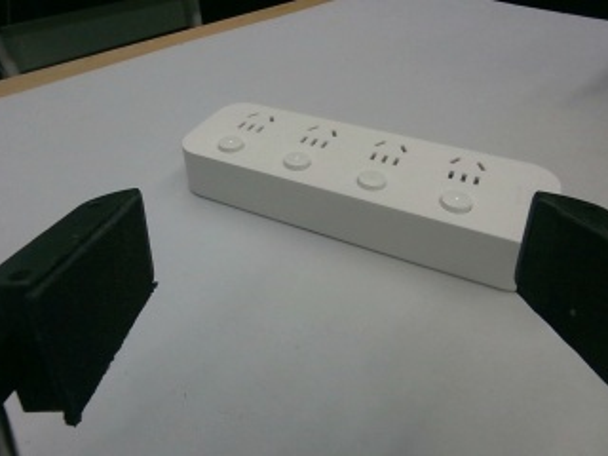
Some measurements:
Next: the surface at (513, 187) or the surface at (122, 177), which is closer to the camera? The surface at (513, 187).
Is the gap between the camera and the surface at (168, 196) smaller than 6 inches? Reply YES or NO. NO.
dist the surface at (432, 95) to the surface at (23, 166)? 12.7 inches.
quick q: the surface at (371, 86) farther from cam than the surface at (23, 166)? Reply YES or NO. YES.
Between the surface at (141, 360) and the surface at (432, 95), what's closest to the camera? The surface at (141, 360).
